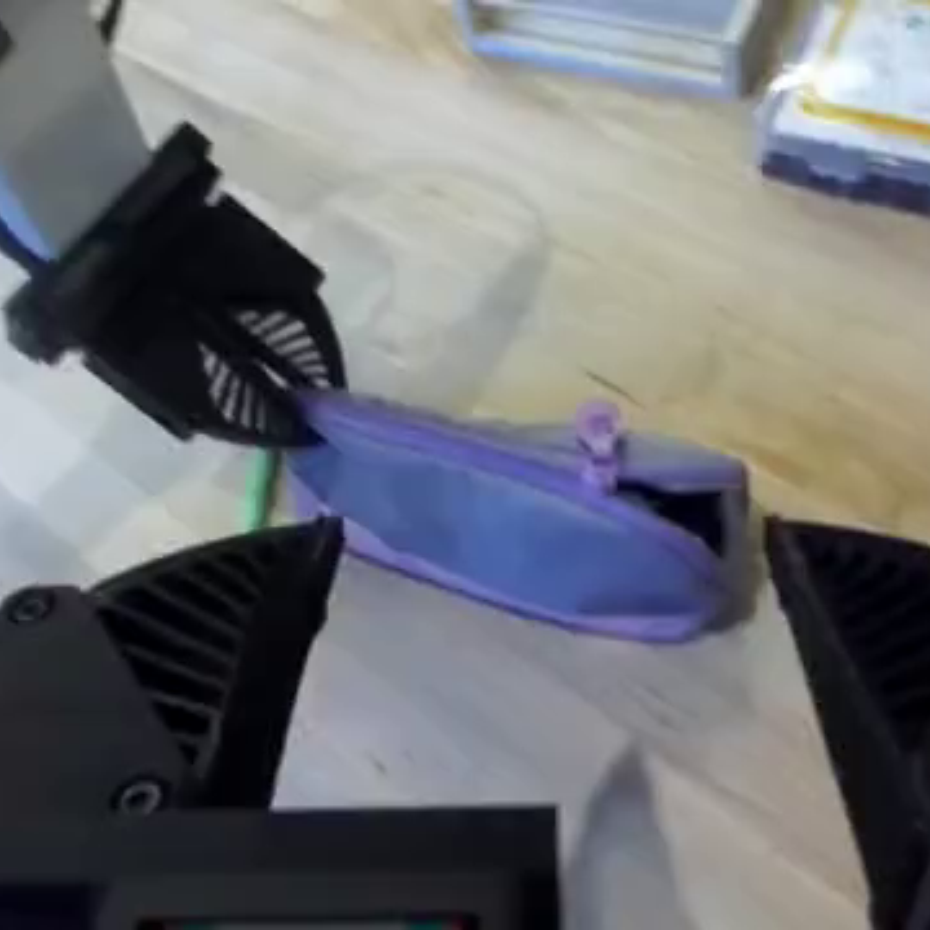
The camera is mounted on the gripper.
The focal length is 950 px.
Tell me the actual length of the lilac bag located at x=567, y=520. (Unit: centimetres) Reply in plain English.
The longest visible dimension of the lilac bag located at x=567, y=520 is 21.3 centimetres.

